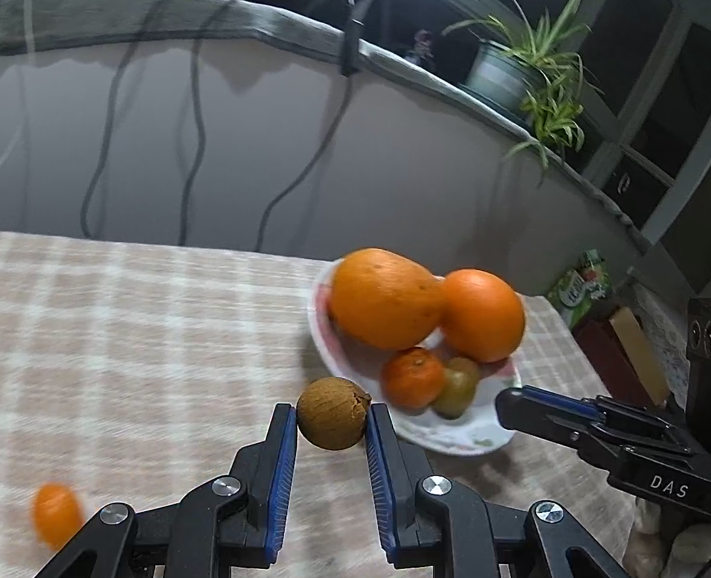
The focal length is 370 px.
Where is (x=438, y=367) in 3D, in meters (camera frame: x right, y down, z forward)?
(0.052, 0.048, 0.226)

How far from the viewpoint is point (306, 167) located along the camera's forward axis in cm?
45.3

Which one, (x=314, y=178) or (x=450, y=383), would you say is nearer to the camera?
(x=450, y=383)

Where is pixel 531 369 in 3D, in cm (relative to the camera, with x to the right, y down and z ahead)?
(18.6, 8.1, 35.5)

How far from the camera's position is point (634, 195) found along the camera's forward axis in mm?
1814

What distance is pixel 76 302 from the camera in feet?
0.599

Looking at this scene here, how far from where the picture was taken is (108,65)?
0.270 metres

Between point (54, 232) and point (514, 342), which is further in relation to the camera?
point (54, 232)

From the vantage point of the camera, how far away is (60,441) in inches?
4.84

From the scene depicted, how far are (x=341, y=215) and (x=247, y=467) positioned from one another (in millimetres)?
467

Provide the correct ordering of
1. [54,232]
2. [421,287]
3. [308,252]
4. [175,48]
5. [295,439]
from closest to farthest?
[295,439] → [421,287] → [175,48] → [54,232] → [308,252]

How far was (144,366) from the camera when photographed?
0.178 metres

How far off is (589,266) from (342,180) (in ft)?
2.196

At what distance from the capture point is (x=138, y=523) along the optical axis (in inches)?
2.33

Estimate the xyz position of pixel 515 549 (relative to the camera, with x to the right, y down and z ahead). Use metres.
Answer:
(0.036, 0.055, 0.060)

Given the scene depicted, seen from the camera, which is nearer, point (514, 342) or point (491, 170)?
point (514, 342)

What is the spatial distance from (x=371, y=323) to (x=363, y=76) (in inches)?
12.71

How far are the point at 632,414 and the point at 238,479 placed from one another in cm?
22.4

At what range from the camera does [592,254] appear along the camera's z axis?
790 mm

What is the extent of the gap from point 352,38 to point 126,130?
0.265 meters

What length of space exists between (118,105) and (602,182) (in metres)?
2.188

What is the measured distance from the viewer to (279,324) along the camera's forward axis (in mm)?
250

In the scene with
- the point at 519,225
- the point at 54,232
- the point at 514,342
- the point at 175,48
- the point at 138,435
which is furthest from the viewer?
the point at 519,225
